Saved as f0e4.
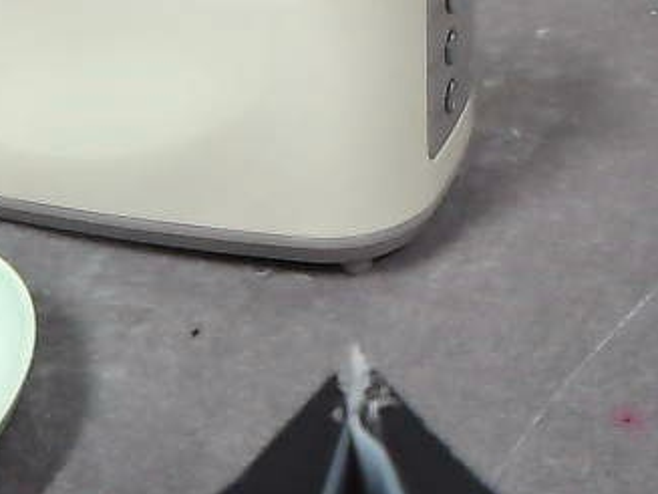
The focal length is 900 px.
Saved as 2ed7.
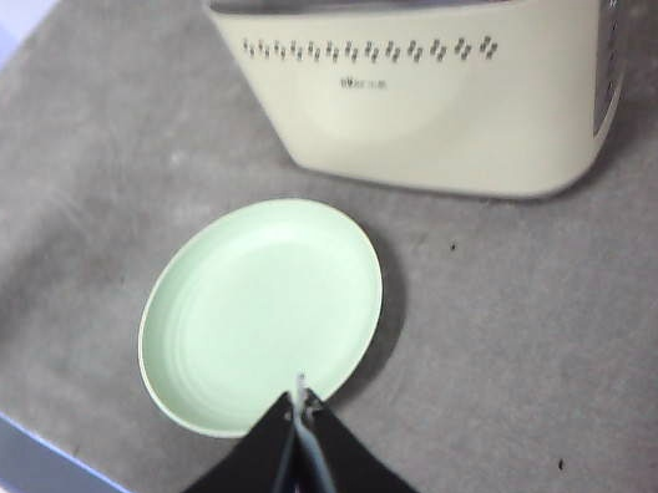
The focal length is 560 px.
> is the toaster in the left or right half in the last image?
Right
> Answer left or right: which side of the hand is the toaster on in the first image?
Left
